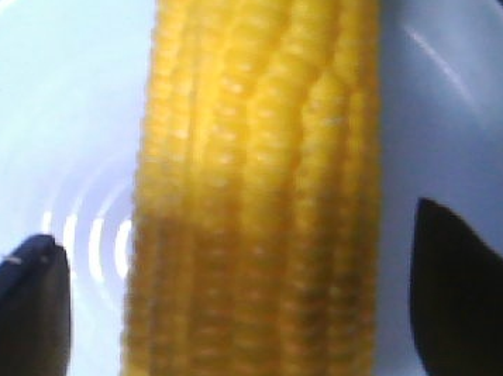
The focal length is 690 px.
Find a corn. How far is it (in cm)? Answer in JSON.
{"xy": [250, 333], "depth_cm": 11.9}
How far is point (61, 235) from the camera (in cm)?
17.6
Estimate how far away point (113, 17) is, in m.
0.172
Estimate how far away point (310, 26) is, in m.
0.118
